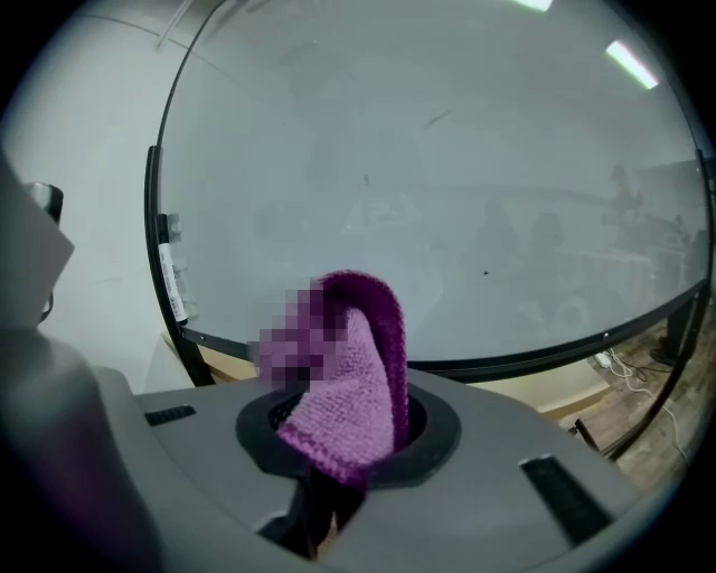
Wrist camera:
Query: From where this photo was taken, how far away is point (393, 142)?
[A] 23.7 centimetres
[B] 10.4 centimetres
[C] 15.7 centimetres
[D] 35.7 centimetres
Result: A
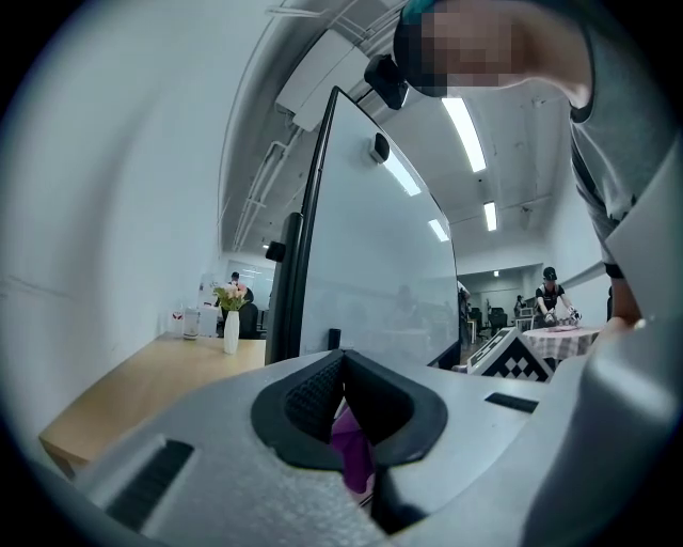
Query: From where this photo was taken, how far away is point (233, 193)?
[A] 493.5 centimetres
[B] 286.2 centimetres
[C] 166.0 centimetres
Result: B
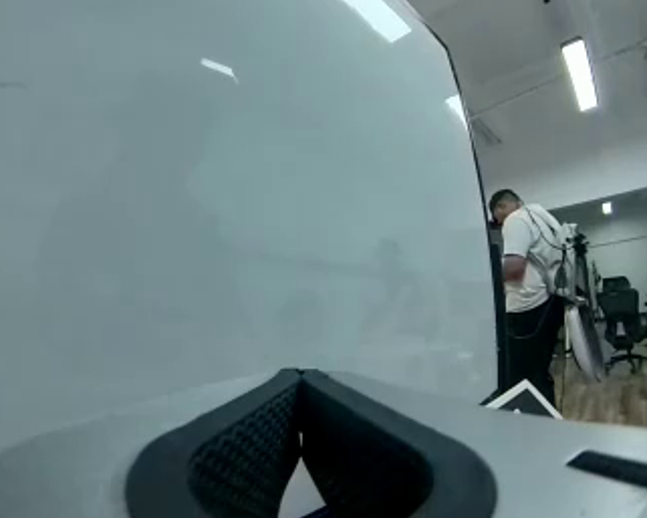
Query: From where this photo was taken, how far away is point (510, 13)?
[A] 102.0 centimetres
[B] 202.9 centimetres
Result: B
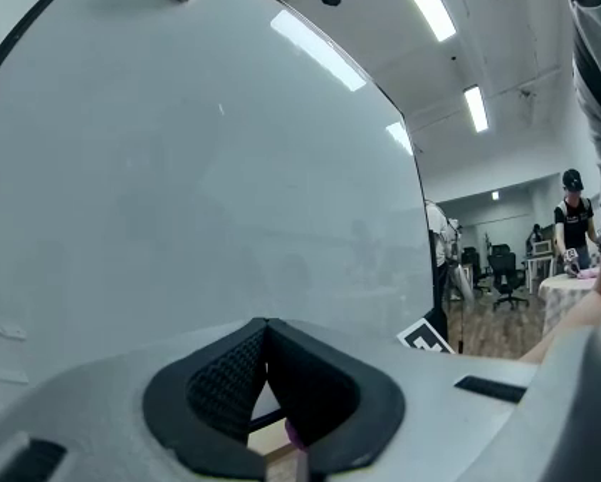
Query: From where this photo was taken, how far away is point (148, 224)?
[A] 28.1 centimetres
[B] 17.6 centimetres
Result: B
